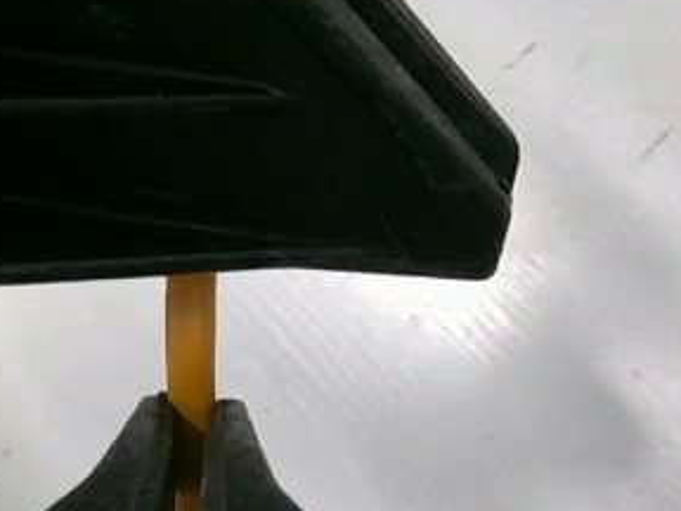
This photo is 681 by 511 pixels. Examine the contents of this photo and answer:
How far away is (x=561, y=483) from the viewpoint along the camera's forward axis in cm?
33.8

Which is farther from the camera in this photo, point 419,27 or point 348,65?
point 419,27

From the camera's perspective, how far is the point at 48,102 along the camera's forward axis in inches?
4.33

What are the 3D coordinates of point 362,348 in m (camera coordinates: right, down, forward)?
(0.008, 0.038, 0.375)

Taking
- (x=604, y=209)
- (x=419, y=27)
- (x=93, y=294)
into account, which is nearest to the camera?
(x=419, y=27)

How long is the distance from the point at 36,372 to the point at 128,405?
5.4cm

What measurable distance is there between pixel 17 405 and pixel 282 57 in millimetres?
355

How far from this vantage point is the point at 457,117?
129mm

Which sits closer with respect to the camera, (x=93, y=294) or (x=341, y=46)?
(x=341, y=46)

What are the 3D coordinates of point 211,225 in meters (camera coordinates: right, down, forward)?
(-0.017, -0.004, 0.123)

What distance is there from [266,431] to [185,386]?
251 mm

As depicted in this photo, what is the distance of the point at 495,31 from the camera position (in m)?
0.393

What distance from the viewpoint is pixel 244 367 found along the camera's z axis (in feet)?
1.277

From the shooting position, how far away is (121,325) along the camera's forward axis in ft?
1.358

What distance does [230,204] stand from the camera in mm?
122

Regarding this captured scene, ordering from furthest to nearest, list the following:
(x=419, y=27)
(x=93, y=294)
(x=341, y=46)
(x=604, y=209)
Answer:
(x=93, y=294) → (x=604, y=209) → (x=419, y=27) → (x=341, y=46)

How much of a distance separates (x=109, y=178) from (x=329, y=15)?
0.035 metres

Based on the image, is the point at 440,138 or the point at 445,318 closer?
the point at 440,138

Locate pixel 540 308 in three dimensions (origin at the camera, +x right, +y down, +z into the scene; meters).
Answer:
(0.074, 0.020, 0.357)

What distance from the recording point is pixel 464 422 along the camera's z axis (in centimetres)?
35.4

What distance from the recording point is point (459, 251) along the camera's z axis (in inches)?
4.96

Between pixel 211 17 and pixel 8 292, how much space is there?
36.7 cm
